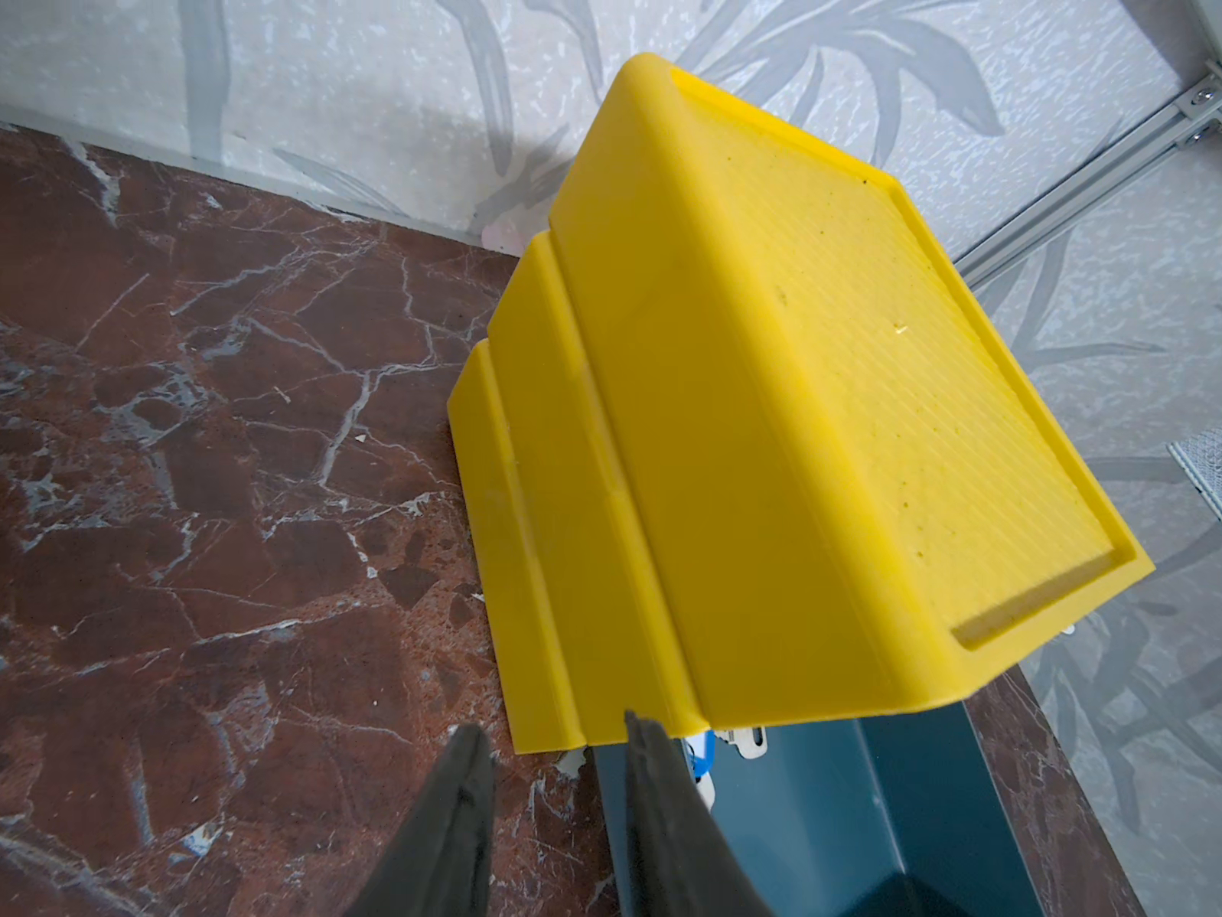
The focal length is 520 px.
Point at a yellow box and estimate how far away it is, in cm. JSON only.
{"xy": [793, 518], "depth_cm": 12.9}
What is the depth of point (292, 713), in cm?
23.9
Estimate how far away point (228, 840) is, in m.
0.210
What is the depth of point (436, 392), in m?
0.354
